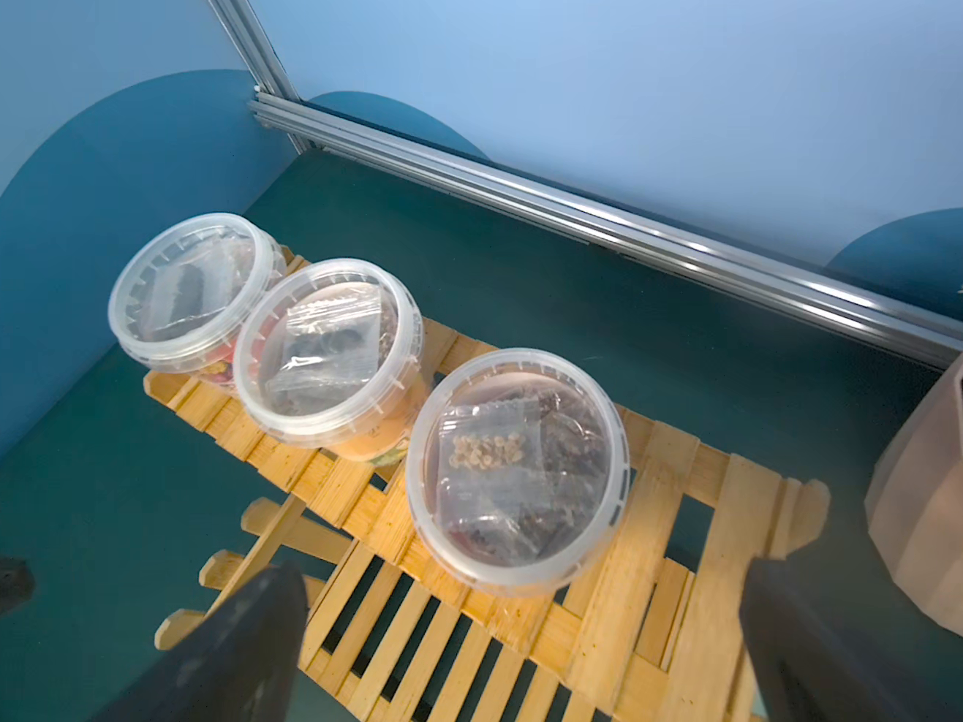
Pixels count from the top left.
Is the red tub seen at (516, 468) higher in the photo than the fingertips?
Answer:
Yes.
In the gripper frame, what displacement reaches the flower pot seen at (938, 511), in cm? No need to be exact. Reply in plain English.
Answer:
In the end effector's own frame, reaching the flower pot seen at (938, 511) takes a move of 27cm to the right, 16cm down and 17cm forward.
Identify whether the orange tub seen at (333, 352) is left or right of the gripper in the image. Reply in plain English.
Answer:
Relative to the gripper, the orange tub seen at (333, 352) is on the left.
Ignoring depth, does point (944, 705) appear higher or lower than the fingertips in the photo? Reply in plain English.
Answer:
In the photo, point (944, 705) appears lower than the fingertips.
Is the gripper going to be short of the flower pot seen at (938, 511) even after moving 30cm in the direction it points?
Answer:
No
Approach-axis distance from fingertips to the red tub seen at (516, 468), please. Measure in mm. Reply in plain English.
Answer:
Along where the gripper points, the separation between its tips and the red tub seen at (516, 468) is 51mm.
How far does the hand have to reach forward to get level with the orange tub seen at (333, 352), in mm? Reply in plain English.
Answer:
The remaining forward travel before the fingers are even with the orange tub seen at (333, 352) is 96mm.
